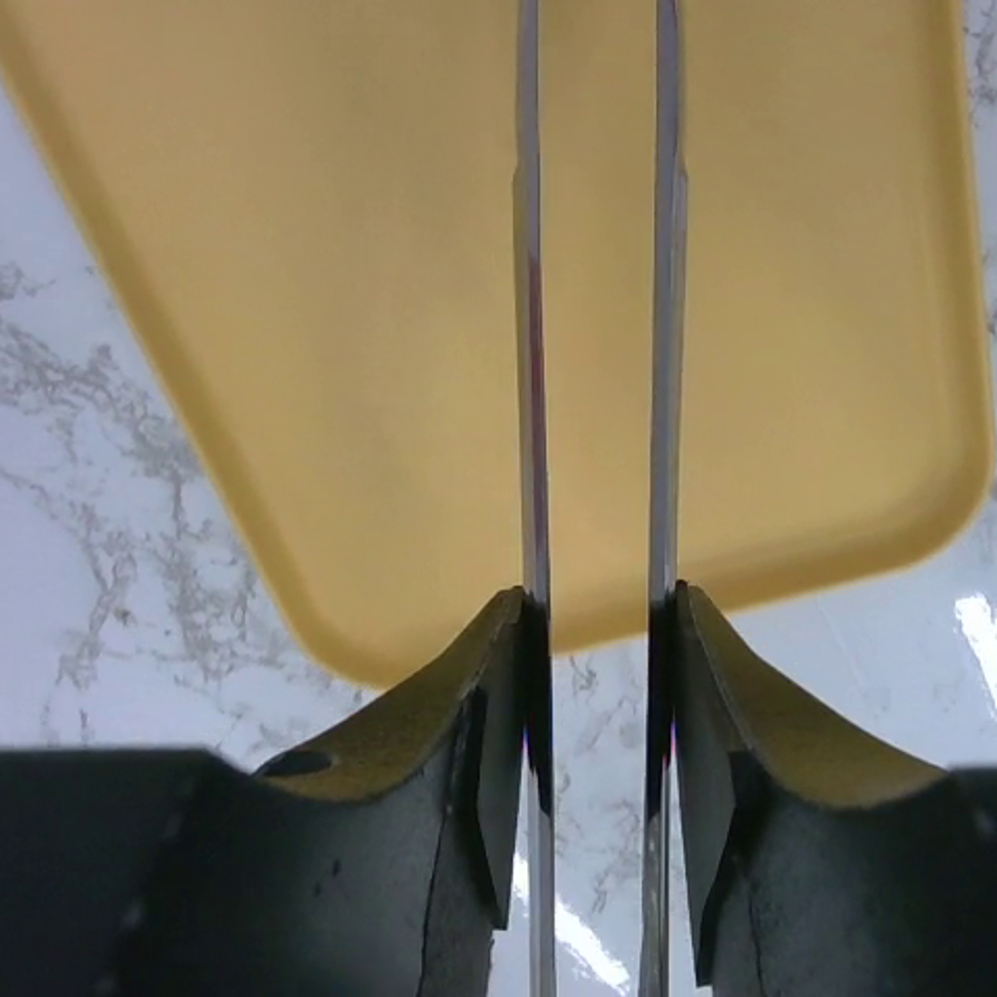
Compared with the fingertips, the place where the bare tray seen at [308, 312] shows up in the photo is higher.
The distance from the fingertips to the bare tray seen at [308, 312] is 130 millimetres.
